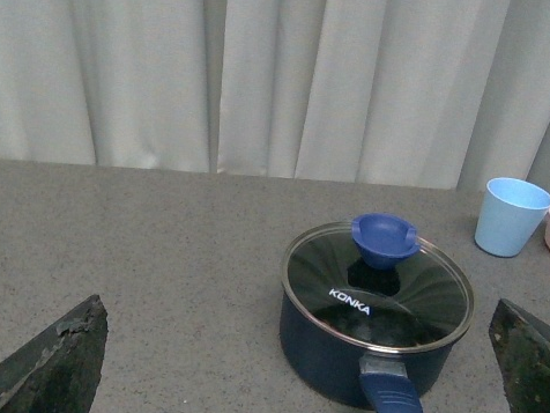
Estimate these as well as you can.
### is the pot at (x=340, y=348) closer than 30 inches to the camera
yes

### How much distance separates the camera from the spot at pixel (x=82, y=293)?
19 inches

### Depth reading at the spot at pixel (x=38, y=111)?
27 inches

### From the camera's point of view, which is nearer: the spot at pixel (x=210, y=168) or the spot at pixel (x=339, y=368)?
the spot at pixel (x=339, y=368)

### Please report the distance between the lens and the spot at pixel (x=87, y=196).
25 inches

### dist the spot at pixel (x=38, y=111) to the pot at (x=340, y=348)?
23 inches

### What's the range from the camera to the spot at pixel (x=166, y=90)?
26 inches

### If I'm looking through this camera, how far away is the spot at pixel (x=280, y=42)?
25 inches

